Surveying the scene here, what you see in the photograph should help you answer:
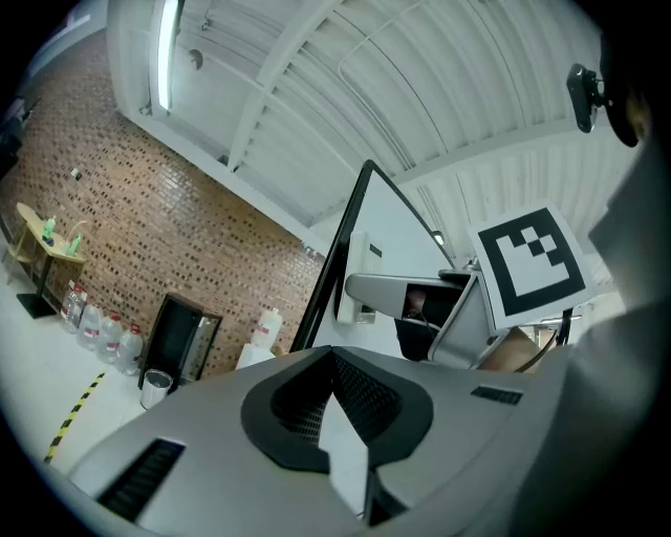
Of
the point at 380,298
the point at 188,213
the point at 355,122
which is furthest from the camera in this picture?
the point at 188,213

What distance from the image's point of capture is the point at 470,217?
1.541 m

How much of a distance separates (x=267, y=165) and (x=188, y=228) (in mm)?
1321

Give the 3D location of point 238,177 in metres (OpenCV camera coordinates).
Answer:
(-1.352, -1.239, 1.959)

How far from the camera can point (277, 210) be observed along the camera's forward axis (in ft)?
7.638

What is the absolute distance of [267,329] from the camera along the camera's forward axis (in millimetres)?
1747

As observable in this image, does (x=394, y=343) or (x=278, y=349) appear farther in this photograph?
(x=278, y=349)

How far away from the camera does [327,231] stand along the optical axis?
276.4 cm

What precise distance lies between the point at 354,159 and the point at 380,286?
5.859ft

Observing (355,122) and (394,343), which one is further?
(355,122)

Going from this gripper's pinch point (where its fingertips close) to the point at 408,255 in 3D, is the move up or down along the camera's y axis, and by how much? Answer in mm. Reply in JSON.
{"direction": "up", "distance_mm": 70}

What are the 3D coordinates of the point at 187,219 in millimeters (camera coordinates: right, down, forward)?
(-1762, -527, 1509)

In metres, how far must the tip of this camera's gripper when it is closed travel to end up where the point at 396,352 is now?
0.232

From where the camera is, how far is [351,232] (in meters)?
0.244

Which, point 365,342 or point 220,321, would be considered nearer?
point 365,342

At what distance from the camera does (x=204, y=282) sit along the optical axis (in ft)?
5.262

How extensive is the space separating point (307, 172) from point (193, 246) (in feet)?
5.538

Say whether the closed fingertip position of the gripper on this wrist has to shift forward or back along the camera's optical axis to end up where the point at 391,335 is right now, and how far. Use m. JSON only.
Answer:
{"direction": "forward", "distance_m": 0.155}

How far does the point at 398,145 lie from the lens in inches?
47.90

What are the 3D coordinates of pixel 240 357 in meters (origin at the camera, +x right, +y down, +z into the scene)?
(-1.086, 1.130, 1.586)

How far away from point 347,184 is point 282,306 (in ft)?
6.182

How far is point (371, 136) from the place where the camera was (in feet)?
4.058

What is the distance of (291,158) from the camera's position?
1.727 meters

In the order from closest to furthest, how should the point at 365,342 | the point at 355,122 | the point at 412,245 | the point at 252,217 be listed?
the point at 365,342
the point at 412,245
the point at 355,122
the point at 252,217

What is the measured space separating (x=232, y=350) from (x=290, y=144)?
2.611 m

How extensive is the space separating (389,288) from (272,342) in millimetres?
2034

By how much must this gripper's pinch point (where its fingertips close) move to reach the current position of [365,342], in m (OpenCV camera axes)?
(0.044, 0.068, 0.115)
